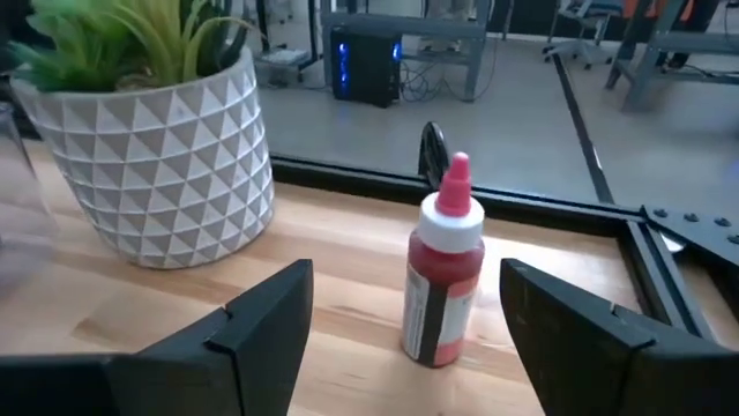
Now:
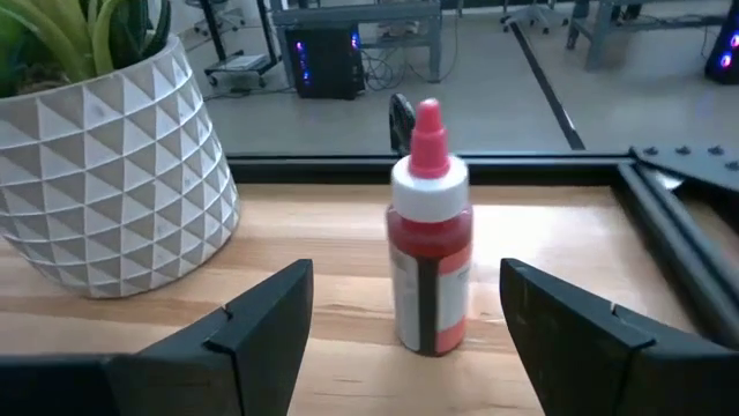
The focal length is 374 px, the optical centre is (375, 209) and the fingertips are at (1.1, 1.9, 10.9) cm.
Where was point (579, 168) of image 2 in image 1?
[589, 217]
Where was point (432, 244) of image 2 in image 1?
[445, 271]
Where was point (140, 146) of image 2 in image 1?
[206, 143]
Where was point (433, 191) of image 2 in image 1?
[454, 228]
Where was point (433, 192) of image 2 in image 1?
[453, 228]
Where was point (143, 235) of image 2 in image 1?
[194, 219]
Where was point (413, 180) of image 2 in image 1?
[438, 216]
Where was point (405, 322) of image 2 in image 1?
[411, 333]
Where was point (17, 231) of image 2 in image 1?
[94, 200]
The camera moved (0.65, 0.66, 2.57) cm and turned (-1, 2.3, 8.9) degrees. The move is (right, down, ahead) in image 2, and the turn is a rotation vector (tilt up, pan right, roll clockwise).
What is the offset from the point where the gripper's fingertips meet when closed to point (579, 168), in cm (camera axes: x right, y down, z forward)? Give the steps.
In image 1: (589, 217)
Lens distortion: small, but the shift is too small to rely on once the turn is undone
Depth by eye: about 27.1 cm
Right of the camera = (x - centre x) * depth / focal length = (579 - 375) * 27.1 / 374 = 14.8 cm
Down from the camera = (y - centre y) * depth / focal length = (168 - 209) * 27.1 / 374 = -3.0 cm
From the fingertips = (right, down, depth) - fingertips = (14.8, -3.0, 27.1) - (1.1, 1.9, 10.9) = (13.7, -4.9, 16.2) cm
Between the fingers? no
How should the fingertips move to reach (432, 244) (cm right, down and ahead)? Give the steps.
In image 1: (445, 271)
Lens distortion: small
Corrected for the turn = (445, 271) rotated by (1, -2.3, -8.9) degrees = (438, 254)
Disparity in y = 254 - 244 = 10 px
Pixels from centre = 254 - 209 = 45 px
Depth = (focal length * move down - pixels from centre * move ahead) / disparity = (374 * 0.66 - 45 * 2.57) / 10 = (246.84 - 115.65) / 10 = 131.19 / 10 = 13.1 cm
Right of the camera = (x - centre x) * depth / focal length = (432 - 375) * 13.1 / 374 = 2.0 cm
Down from the camera = (y - centre y) * depth / focal length = (244 - 209) * 13.1 / 374 = 1.2 cm
From the fingertips = (right, down, depth) - fingertips = (2.0, 1.2, 13.1) - (1.1, 1.9, 10.9) = (0.9, -0.7, 2.2) cm
Between the fingers? no
